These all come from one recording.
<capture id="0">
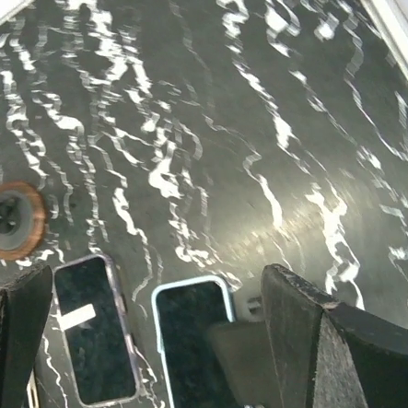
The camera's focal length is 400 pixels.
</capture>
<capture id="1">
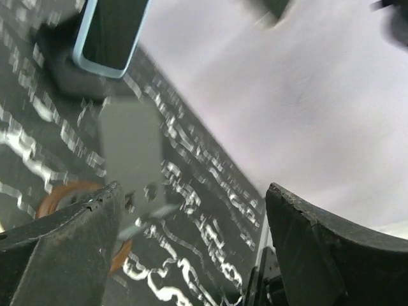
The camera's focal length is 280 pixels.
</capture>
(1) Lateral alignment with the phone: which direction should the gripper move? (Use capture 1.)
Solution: Left.
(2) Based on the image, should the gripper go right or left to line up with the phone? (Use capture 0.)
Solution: Left.
